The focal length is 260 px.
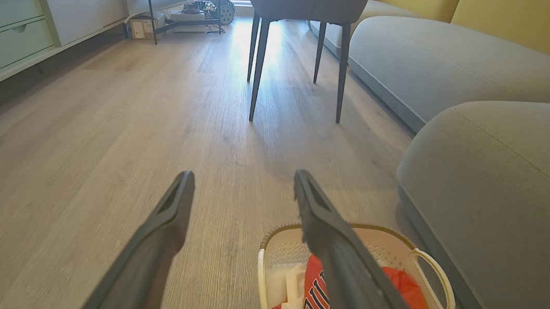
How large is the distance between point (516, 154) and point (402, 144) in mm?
611

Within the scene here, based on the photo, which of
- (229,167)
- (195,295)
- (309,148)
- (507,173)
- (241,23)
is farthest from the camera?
(241,23)

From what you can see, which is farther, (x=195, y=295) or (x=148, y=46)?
(x=148, y=46)

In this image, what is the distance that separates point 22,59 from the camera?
41.07 inches

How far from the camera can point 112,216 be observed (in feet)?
2.086

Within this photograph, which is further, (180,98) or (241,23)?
(241,23)

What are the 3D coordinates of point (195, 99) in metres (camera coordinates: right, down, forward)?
(-0.401, -0.275, 1.231)

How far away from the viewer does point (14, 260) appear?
1.669ft

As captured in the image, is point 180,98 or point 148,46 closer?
point 180,98

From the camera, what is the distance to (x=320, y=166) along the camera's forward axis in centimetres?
88.3

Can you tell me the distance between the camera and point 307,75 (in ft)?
5.325

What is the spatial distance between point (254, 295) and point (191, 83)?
120.0cm

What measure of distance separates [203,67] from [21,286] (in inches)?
56.92

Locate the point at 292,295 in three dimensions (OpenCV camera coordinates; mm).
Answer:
(30, 249, 452)

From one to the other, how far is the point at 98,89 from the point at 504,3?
209.7cm

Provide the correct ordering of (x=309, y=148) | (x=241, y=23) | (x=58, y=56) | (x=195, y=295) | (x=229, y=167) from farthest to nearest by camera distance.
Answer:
(x=241, y=23)
(x=58, y=56)
(x=309, y=148)
(x=229, y=167)
(x=195, y=295)

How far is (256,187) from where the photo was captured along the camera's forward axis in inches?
30.45

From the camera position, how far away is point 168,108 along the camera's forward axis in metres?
1.138

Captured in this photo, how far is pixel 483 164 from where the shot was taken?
46.2cm

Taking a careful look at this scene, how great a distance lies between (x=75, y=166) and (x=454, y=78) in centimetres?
126.5

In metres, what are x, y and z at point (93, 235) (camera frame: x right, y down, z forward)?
(-0.449, 0.202, 0.584)

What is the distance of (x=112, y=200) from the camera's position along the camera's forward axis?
67.4 centimetres

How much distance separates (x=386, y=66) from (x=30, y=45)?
5.629ft
